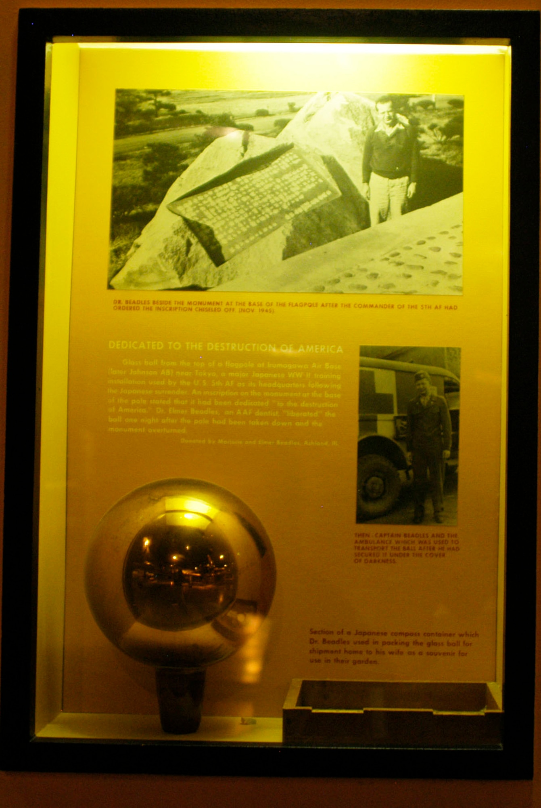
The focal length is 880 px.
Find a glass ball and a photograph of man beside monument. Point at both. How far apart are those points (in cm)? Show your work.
Glass ball: at (179, 574), depth ≈ 112.5 cm
Photograph of man beside monument: at (287, 191), depth ≈ 131.6 cm
Difference in the image plane ≈ 55.4 cm
Depth difference = 131.6 − 112.5 = 19.1 cm
Straight-line distance = √(difference in the image plane² + depth difference²) = √(55.4² + 19.1²) = 58.6 cm
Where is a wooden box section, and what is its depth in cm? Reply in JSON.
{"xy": [393, 712], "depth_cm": 120.5}
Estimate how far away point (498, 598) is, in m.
1.277
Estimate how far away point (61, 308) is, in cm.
130.0
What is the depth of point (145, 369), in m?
1.296
